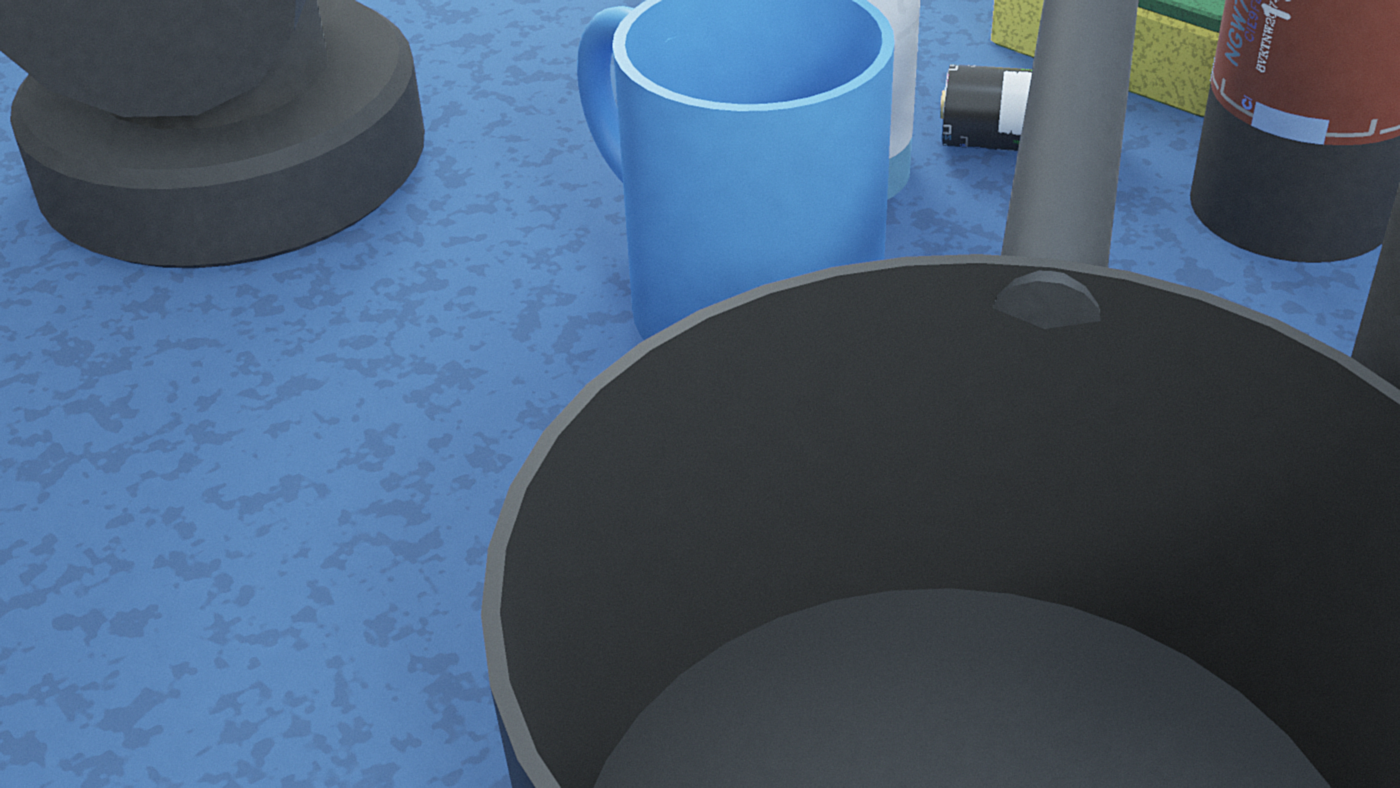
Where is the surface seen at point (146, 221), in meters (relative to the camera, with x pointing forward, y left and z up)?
(0.489, 0.162, 0.050)

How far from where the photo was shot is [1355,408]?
0.305 meters

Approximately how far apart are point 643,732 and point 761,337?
0.301 feet

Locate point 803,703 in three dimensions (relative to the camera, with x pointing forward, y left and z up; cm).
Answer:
(36.4, -2.3, -6.7)

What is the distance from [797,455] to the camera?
355mm

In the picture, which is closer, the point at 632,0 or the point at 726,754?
the point at 726,754

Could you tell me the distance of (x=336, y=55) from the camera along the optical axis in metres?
0.530

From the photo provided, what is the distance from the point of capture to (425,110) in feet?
1.871

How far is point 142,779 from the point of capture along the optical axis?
35.9cm

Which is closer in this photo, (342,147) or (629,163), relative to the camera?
(629,163)

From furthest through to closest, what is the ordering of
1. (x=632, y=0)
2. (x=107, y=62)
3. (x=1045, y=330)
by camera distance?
1. (x=632, y=0)
2. (x=107, y=62)
3. (x=1045, y=330)

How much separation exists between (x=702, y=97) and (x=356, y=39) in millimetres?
133

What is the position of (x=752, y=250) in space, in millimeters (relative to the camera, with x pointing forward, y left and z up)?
(425, -13, 36)

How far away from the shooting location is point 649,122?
0.414 metres

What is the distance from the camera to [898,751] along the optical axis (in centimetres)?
35.3

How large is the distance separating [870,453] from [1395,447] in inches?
4.22

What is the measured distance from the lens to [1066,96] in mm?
362

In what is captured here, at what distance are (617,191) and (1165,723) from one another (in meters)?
0.251

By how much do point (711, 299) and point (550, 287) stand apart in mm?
70

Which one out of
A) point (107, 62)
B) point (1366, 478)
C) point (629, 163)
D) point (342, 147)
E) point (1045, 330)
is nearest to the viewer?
point (1366, 478)

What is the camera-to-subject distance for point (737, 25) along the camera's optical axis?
46.0 centimetres

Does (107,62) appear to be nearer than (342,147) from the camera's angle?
Yes

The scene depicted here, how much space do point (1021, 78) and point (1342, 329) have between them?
12.7cm
